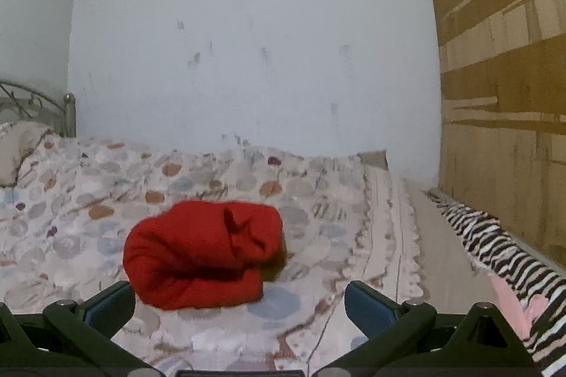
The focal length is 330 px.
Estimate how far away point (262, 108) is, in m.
1.714
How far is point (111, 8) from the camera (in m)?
1.769
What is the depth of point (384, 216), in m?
0.688
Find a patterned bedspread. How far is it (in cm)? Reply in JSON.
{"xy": [352, 230], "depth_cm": 64.5}
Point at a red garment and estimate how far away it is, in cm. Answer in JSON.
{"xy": [201, 253], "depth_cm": 39.0}
